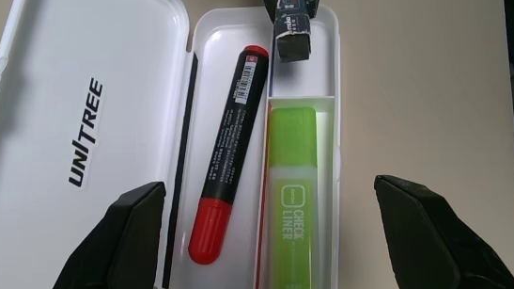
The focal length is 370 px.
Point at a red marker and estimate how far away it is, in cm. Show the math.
Position in the image: (243, 101)
Edge pixels: (200, 264), (257, 46)
Size in pixels = sqrt((257 - 200)^2 + (264 - 46)^2) = 225 px
True size: about 12.6 cm
Distance from the camera = focal length * true size / size in pixels = 370 * 12.6 / 225 = 20.7 cm
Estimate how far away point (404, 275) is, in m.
0.103
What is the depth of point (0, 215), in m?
0.143
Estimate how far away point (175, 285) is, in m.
0.189
